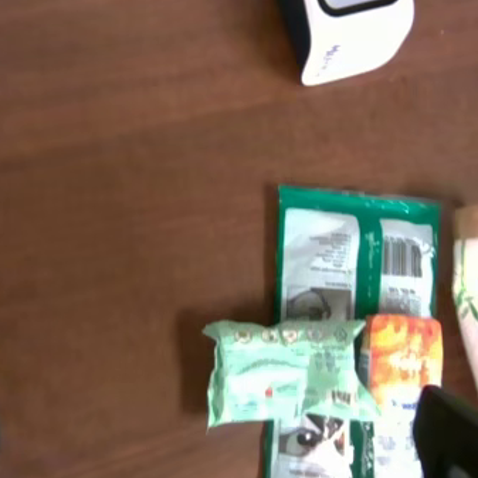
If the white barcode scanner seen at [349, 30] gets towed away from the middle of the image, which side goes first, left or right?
right

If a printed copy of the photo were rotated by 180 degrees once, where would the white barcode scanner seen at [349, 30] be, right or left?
left

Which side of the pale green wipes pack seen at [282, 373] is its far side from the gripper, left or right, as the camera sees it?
right

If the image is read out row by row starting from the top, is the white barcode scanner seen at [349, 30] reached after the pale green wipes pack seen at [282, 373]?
no

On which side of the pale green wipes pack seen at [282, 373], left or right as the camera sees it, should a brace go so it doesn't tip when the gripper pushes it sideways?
right

